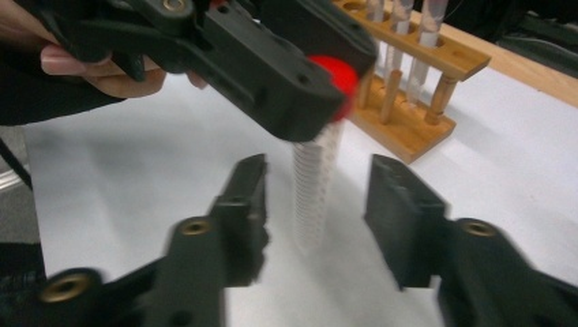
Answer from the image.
From where the camera sits, does point (138, 176) lie nearer than point (132, 254)?
=> No.
How much distance separates the camera from point (468, 71)?
=> About 0.223 m from the camera.
I'd like the distance from the camera to point (524, 278).
=> Its depth is about 0.055 m.
Depth estimate for point (232, 141), please.
=> 0.302 m from the camera.
How far is point (468, 71) to point (524, 278)?
=> My estimate is 0.212 m.
Point (331, 119) or point (353, 226): which one is nearer the camera?
=> Point (331, 119) sits closer.
